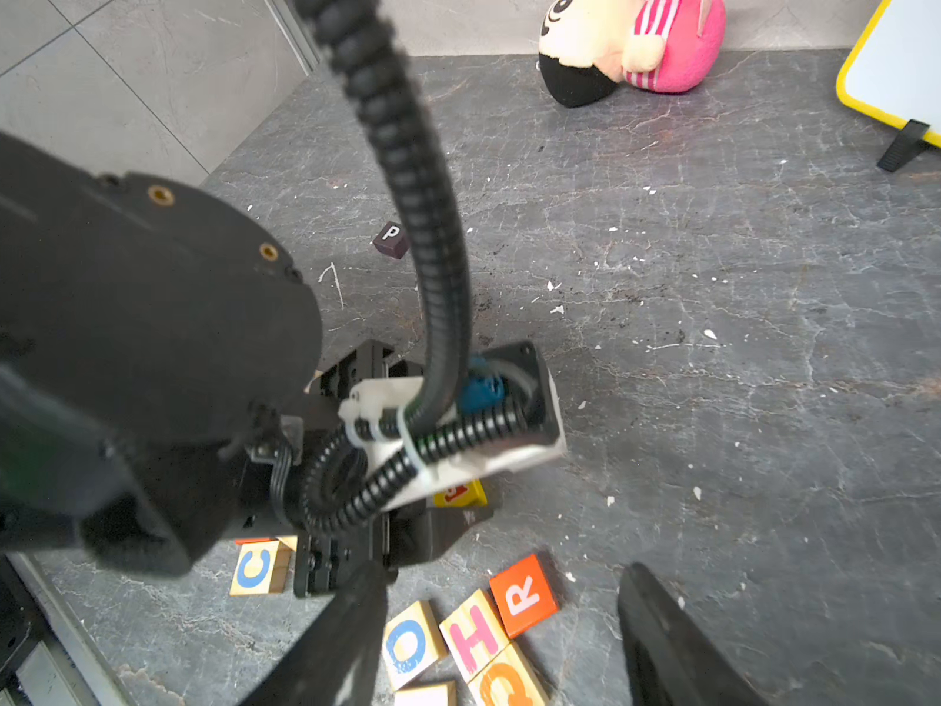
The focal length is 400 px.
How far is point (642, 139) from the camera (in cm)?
39.2
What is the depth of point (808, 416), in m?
0.24
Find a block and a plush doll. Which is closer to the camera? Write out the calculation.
Block: at (521, 589), depth ≈ 21.9 cm
Plush doll: at (643, 42), depth ≈ 37.0 cm
Compare the depths: 21.9 < 37.0
Answer: block
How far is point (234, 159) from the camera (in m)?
0.60
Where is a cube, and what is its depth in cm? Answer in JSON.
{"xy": [411, 640], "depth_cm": 22.1}
